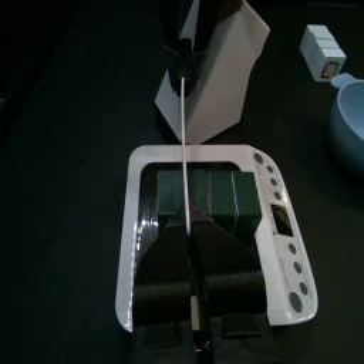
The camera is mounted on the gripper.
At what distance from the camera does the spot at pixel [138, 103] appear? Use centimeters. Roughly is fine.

34

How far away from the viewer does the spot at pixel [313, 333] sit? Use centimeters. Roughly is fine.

20

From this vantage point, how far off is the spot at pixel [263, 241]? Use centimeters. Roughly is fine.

21

